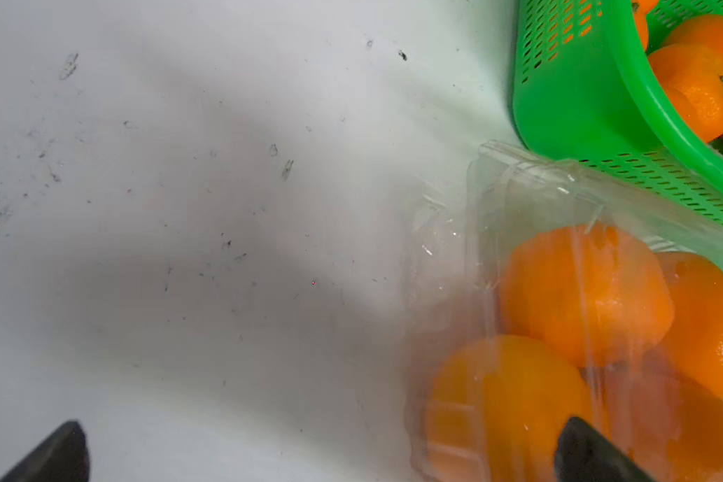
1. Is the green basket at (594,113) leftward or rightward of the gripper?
Right.
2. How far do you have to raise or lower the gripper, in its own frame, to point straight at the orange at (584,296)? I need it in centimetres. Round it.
5 centimetres down.
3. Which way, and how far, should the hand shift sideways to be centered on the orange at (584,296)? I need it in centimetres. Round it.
12 centimetres to the right.
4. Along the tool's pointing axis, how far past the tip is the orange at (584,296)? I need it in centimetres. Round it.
10 centimetres.
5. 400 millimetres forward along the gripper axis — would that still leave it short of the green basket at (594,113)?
No.
